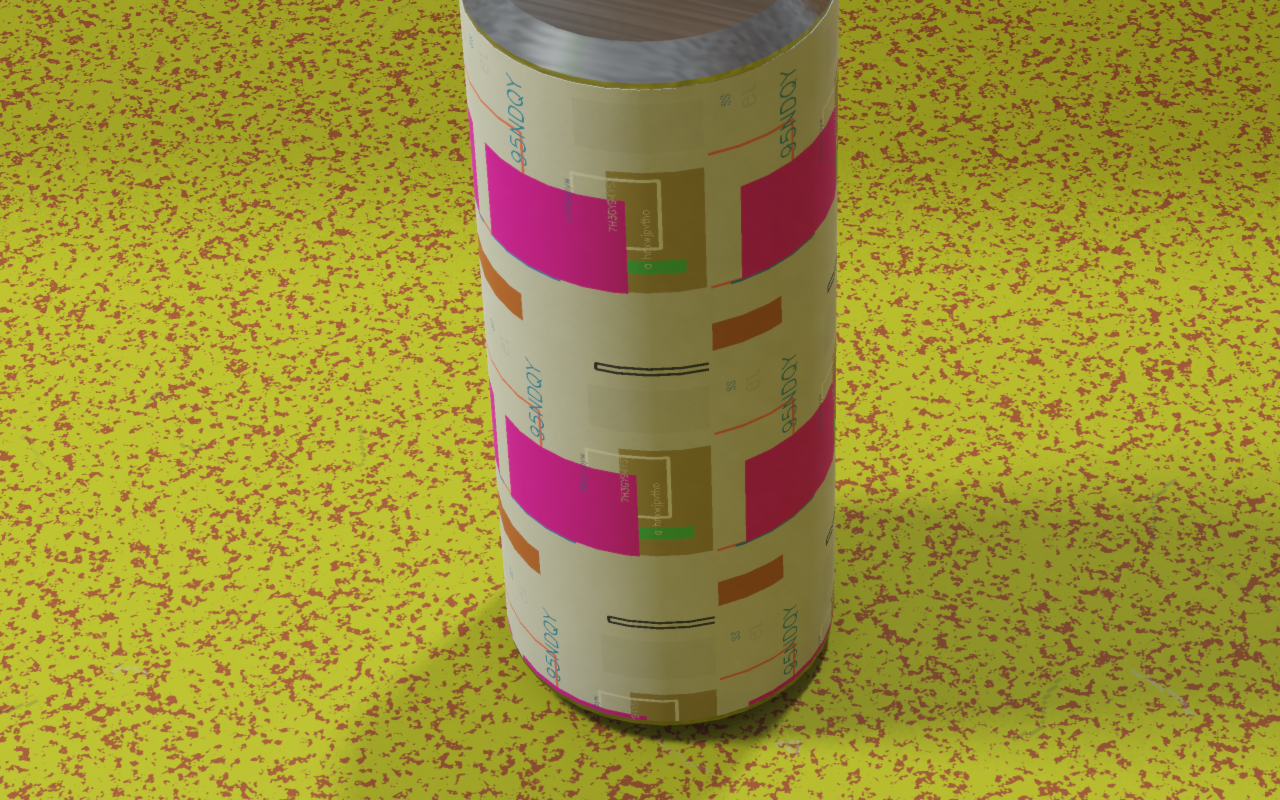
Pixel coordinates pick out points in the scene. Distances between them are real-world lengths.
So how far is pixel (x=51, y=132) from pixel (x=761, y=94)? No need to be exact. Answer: 240 mm
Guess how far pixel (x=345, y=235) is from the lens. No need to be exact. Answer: 671 mm
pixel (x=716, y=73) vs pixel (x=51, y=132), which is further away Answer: pixel (x=51, y=132)
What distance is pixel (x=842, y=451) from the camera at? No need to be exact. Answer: 623 mm
